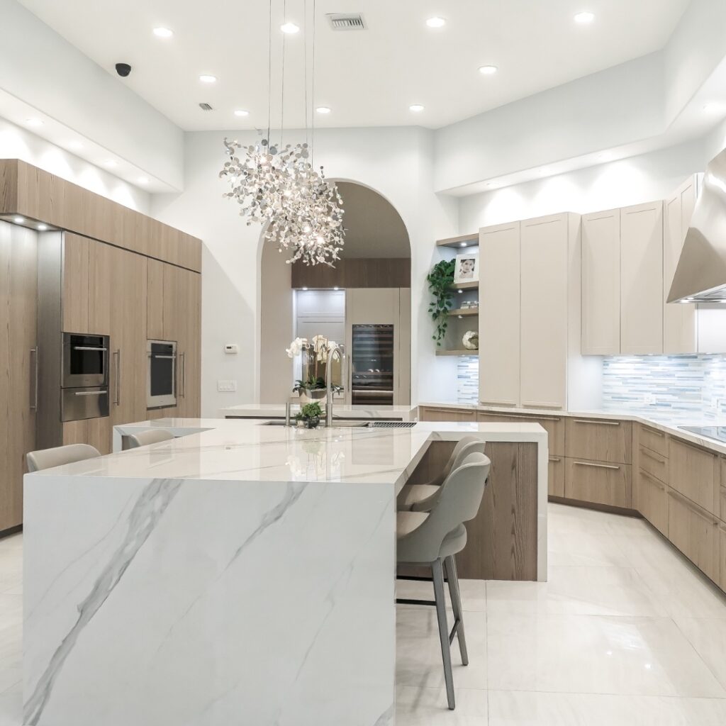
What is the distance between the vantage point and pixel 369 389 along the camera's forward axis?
8.80 meters

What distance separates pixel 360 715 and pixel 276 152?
2924 millimetres

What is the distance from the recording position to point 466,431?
12.0 ft

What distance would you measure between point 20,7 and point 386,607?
4.68 m

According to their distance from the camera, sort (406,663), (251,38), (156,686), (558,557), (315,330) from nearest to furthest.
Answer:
(156,686), (406,663), (558,557), (251,38), (315,330)

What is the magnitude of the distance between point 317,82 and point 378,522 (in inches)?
189

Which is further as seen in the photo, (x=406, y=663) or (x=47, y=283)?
(x=47, y=283)

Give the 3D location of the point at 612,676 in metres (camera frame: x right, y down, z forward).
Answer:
(0.93, 1.17, 2.54)

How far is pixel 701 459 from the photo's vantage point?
3711 mm

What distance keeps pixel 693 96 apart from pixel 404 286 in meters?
5.34

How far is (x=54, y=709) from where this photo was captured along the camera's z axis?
210cm

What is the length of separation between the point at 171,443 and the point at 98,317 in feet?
8.49

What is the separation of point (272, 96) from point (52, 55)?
1851 mm

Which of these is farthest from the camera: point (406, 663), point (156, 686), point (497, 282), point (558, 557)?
point (497, 282)

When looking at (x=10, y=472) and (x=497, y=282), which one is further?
(x=497, y=282)

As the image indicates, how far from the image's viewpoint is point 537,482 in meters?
3.66

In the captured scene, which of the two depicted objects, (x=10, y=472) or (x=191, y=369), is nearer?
(x=10, y=472)

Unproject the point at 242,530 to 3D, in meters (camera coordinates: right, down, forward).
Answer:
(-0.36, 0.50, 2.04)

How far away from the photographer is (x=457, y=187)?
22.3 feet

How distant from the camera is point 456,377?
7.25 meters

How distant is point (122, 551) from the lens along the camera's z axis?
2096 mm

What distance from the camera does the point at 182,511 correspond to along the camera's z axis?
81.2 inches

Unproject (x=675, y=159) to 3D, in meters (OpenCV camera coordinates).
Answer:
(2.51, -1.64, 5.47)
